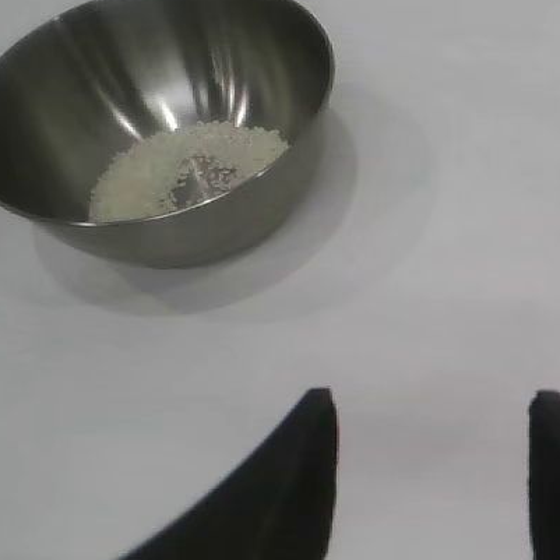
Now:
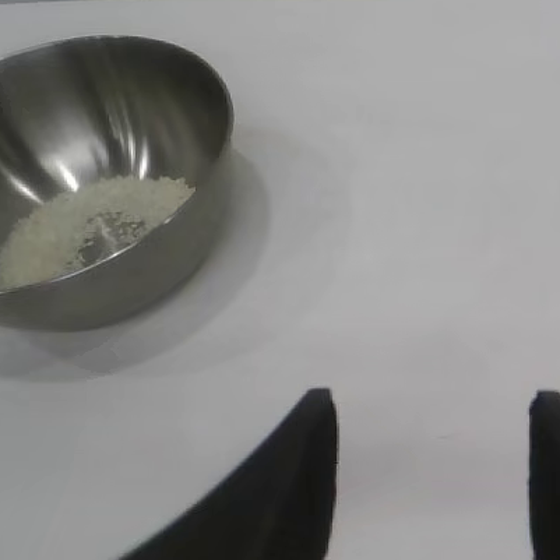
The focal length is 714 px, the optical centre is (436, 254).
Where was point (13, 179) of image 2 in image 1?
[116, 112]
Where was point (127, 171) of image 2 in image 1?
[225, 116]
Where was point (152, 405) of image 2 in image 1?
[226, 351]
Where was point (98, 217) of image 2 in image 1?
[192, 159]
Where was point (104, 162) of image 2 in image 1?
[203, 106]
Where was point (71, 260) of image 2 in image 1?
[164, 198]
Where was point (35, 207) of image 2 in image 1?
[134, 142]
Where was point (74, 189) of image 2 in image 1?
[173, 129]
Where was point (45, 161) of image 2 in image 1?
[148, 98]
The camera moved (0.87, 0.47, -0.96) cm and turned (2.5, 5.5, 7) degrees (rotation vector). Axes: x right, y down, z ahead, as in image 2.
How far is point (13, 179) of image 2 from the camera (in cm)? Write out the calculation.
Same point in image 1: (116, 112)
Lens distortion: too large to triangulate
Depth by eye ~ 47.4 cm
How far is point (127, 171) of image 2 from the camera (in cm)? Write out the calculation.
Same point in image 1: (225, 116)
Lens distortion: small
With the camera's turn undone = (225, 116) rotated by (-2.5, -5.5, -7) degrees = (136, 175)
Parallax in x = 136 - 127 = 9 px, too small to triangulate
Depth by eye ~ 50.0 cm
